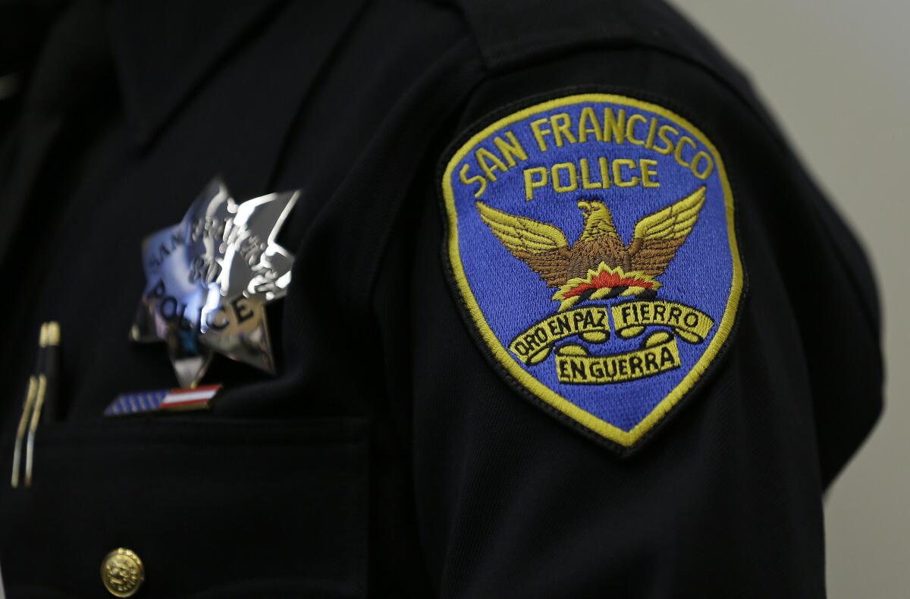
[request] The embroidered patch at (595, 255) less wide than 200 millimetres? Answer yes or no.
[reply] Yes
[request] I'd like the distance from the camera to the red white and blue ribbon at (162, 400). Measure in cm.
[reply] 50.3 centimetres or so.
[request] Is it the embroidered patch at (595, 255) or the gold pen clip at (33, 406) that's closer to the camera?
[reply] The nearer one is the embroidered patch.
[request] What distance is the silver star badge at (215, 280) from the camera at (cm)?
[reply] It's 49.6 centimetres away.
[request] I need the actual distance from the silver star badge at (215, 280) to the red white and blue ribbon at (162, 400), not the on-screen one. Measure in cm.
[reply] Best guess: 4.7 centimetres.
